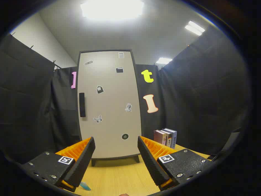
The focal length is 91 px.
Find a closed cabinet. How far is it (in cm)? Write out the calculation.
Pixel: (109, 106)
Opposite edges: (78, 106), (138, 101)
Apparent size = √((138 − 78)² + (106 − 101)²) = 60 px
Real size ≈ 33.6 cm
Depth = focal length × real size / apparent size = 91 × 33.6 / 60 = 51.0 cm
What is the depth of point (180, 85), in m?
0.815
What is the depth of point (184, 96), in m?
0.761
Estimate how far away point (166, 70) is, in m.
1.042
